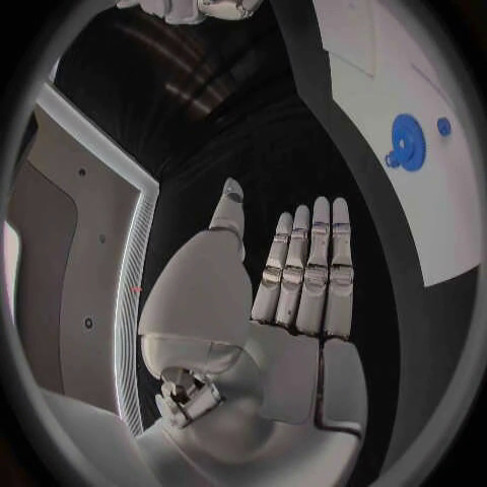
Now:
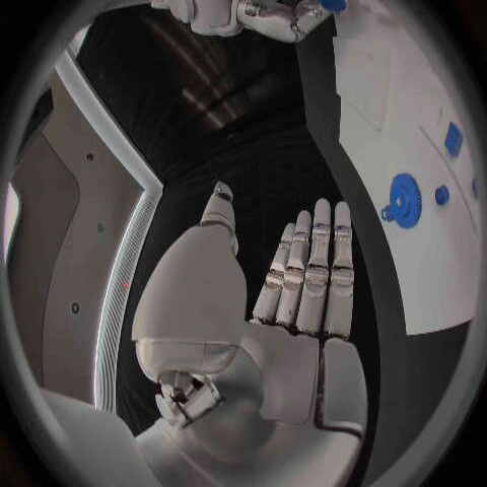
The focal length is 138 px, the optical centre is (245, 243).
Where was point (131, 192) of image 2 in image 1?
[128, 196]
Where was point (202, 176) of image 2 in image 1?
[196, 165]
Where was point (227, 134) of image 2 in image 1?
[216, 118]
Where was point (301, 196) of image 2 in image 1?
[299, 167]
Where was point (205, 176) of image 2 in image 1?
[199, 164]
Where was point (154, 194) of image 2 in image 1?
[151, 193]
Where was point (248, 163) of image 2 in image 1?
[241, 143]
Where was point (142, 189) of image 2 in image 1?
[138, 191]
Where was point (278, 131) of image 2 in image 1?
[268, 105]
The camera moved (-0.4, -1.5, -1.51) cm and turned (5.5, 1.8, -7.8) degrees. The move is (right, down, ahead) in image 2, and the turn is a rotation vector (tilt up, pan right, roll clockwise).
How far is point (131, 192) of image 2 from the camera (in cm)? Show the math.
Match in image 1: (128, 196)
Lens distortion: too large to triangulate
Estimated depth ≈ 128.9 cm
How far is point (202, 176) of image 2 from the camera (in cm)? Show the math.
Match in image 1: (196, 165)
Lens distortion: too large to triangulate
Estimated depth ≈ 128.0 cm
